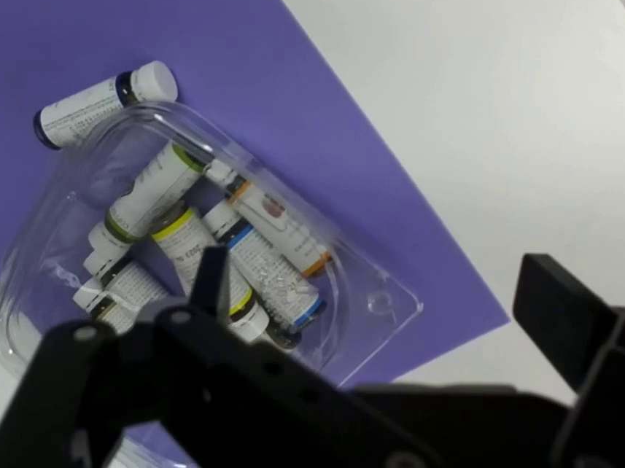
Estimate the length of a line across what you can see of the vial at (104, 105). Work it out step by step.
Physical size ≈ 8.1 cm
Edges: (36, 136), (172, 75)
Size in the image = √((172 − 36)² + (136 − 75)²) = 149 px
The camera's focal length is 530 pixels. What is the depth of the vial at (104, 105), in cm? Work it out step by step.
Distance = focal length × physical size / size in the image = 530 × 8.1 / 149 = 28.8 cm
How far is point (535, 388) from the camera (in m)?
0.282
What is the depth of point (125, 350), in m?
0.112
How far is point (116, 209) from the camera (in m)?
0.285
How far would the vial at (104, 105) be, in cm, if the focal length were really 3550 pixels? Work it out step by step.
Distance = focal length × physical size / size in the image = 3550 × 8.1 / 149 = 193.0 cm
